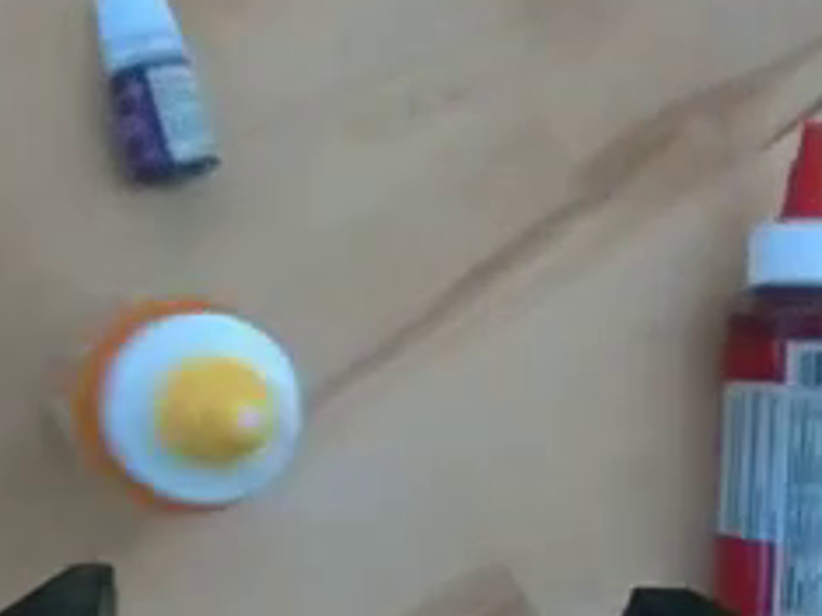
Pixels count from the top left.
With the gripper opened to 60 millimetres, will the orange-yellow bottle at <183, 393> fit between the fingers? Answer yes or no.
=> Yes
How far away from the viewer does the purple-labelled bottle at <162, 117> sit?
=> 228 millimetres
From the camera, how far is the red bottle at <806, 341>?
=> 254 millimetres
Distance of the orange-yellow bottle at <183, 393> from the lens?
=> 150 millimetres
